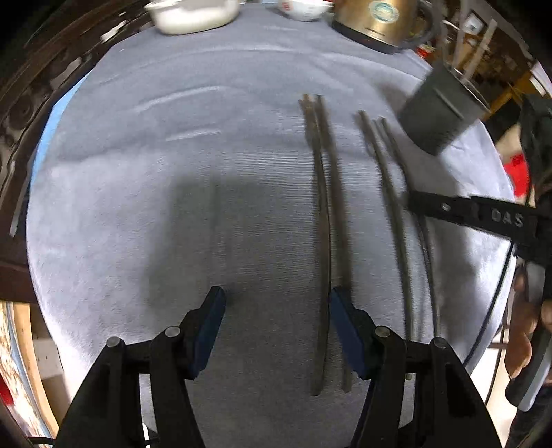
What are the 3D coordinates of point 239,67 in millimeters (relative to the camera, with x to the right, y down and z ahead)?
(-43, -208, 195)

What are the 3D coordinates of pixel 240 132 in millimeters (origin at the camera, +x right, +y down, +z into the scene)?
(-30, -90, 166)

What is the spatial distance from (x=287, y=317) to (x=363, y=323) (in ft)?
0.20

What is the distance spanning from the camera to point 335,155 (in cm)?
17.1

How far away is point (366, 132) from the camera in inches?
7.32

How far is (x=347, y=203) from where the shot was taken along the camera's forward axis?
16.0 cm

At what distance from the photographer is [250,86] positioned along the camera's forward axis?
0.19 metres

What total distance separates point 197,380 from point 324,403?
3.68 inches

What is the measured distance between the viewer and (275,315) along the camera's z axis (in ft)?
0.44

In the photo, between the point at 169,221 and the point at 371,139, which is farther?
the point at 371,139

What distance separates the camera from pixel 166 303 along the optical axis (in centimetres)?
12.5

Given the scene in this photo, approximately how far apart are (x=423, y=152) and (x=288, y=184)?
182 millimetres

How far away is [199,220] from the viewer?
0.469ft

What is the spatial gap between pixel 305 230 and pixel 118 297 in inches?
5.86

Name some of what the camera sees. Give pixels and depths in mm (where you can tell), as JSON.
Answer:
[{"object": "brass kettle", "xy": [372, 17]}, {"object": "grey cloth", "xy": [138, 206], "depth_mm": 139}, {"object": "red-and-white bowl", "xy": [303, 8]}]

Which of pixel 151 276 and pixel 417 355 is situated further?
pixel 151 276

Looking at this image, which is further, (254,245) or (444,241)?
(444,241)

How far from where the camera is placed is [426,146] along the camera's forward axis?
186 mm
